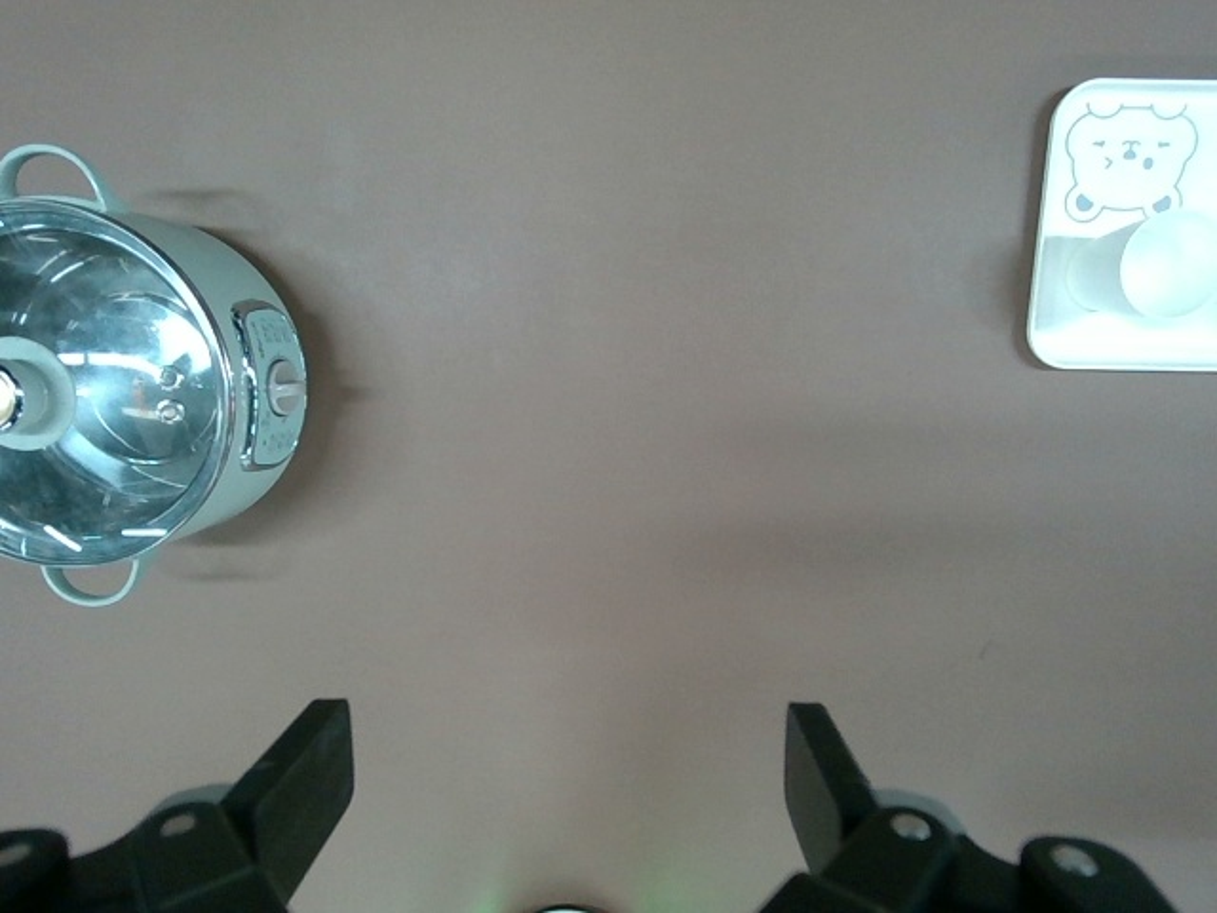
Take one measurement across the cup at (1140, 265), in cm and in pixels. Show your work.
Physical span ≈ 6.4 cm
Opposite edges: (1140, 223), (1140, 316)
Span in pixels = 316 - 223 = 93 px
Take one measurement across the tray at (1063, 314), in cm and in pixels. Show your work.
Physical span ≈ 22.4 cm
Opposite edges: (1121, 78), (1121, 369)
Span in pixels = 369 - 78 = 291 px
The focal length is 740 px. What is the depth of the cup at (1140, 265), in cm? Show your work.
Depth = focal length · physical span / span in pixels = 740 · 6.4 / 93 = 50.9 cm
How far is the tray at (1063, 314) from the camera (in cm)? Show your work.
Depth = focal length · physical span / span in pixels = 740 · 22.4 / 291 = 57.0 cm
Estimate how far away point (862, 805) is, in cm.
11.5
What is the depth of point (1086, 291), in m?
0.584
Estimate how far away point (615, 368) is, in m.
0.611
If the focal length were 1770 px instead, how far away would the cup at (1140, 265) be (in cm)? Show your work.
Depth = focal length · physical span / span in pixels = 1770 · 6.4 / 93 = 121.8 cm
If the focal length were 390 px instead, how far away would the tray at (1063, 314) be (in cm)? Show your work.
Depth = focal length · physical span / span in pixels = 390 · 22.4 / 291 = 30.0 cm
